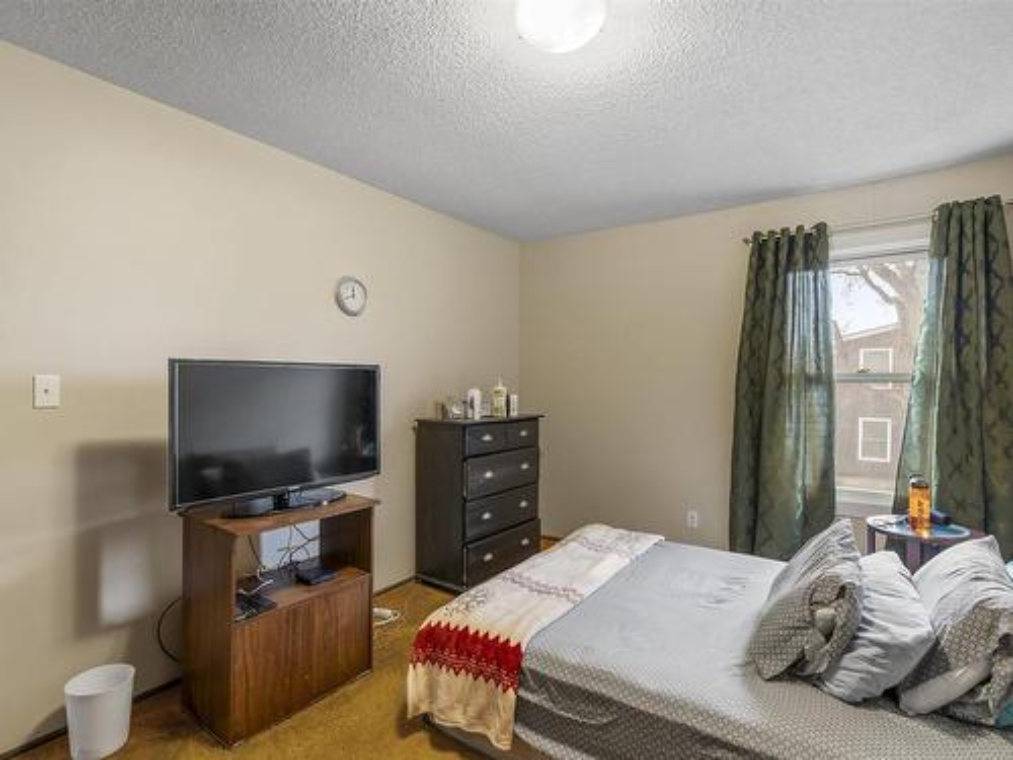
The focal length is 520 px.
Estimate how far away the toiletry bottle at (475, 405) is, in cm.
345.2
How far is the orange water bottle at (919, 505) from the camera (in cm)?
247.7
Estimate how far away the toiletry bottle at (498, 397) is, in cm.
365.8
